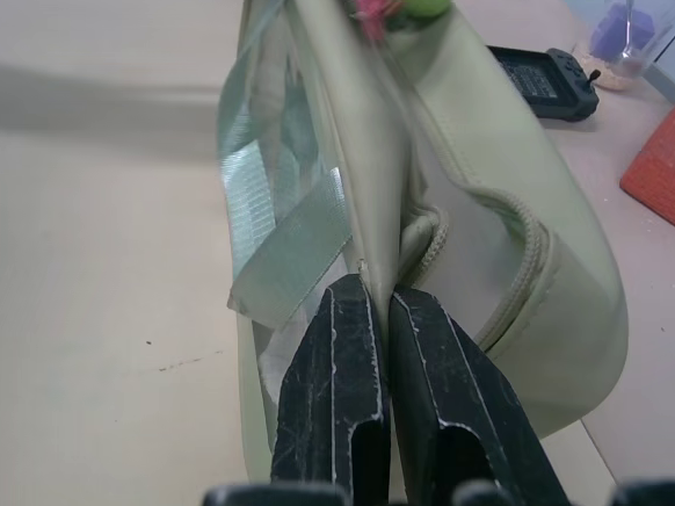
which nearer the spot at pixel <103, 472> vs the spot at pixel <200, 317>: The spot at pixel <103, 472>
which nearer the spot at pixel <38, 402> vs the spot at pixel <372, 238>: The spot at pixel <372, 238>
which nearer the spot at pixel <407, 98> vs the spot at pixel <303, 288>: The spot at pixel <303, 288>
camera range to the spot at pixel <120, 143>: 0.305 metres
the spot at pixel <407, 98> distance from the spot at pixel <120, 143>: 0.232 metres
